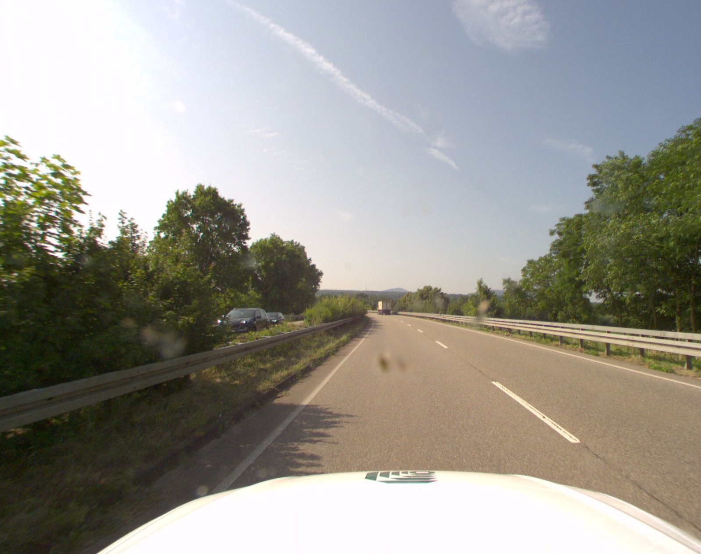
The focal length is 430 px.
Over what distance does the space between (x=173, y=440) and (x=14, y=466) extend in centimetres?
129

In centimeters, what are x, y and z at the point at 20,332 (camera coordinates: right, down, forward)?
(-286, 50, 406)

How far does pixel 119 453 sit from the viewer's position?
161 inches

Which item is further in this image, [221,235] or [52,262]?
[221,235]

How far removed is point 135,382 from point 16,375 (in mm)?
1767

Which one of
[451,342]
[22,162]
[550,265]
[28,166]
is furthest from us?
[550,265]

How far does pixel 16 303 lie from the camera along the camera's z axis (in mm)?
3598

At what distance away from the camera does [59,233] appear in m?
5.03

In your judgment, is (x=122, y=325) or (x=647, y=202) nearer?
(x=122, y=325)

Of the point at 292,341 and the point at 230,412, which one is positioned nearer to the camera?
the point at 230,412

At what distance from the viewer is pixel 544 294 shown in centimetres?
5248

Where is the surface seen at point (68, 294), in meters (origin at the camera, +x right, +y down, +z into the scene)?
(-2.98, 0.21, 4.94)

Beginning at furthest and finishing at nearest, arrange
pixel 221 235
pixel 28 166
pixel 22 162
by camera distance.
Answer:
pixel 221 235, pixel 28 166, pixel 22 162

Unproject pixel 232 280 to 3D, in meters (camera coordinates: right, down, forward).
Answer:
(-12.47, 0.51, 48.24)

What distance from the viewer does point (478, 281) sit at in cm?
4391

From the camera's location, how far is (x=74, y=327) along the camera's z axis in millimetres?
4617

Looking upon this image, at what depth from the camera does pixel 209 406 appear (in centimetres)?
567

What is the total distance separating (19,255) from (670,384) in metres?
10.0

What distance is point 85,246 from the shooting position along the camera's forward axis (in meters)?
5.18

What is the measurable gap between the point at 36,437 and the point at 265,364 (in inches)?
236

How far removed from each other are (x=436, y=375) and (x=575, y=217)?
32.0 meters

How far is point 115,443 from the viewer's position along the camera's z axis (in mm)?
4497

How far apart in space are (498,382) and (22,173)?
7.93 meters
